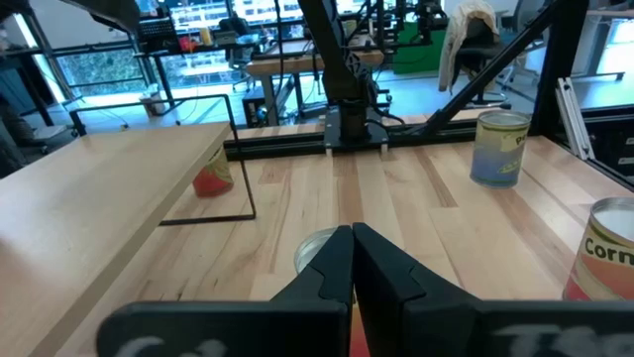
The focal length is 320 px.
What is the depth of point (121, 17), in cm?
18.8
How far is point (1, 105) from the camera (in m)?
2.804
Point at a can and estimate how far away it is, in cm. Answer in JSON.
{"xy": [502, 124], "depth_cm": 43.5}
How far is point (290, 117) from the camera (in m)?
2.769
